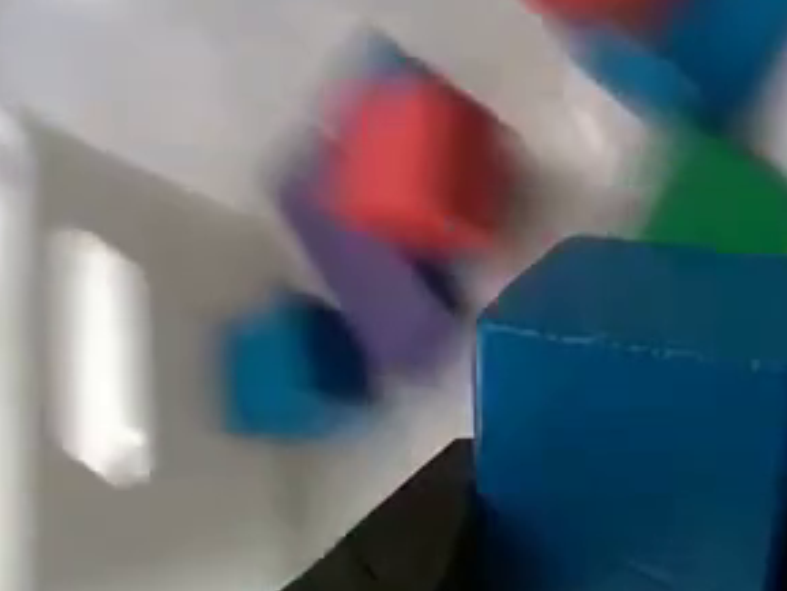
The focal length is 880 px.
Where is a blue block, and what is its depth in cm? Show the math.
Location: (646, 339)
Edge pixels: (487, 518), (779, 547)
Apparent size = sqrt((779 - 487)^2 + (547 - 518)^2) = 293 px
True size: about 2.7 cm
Distance = focal length * true size / apparent size = 880 * 2.7 / 293 = 8.1 cm
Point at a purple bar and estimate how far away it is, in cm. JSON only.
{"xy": [393, 292], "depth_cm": 23.2}
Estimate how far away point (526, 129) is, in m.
0.235
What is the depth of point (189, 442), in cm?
21.9
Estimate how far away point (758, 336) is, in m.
0.078
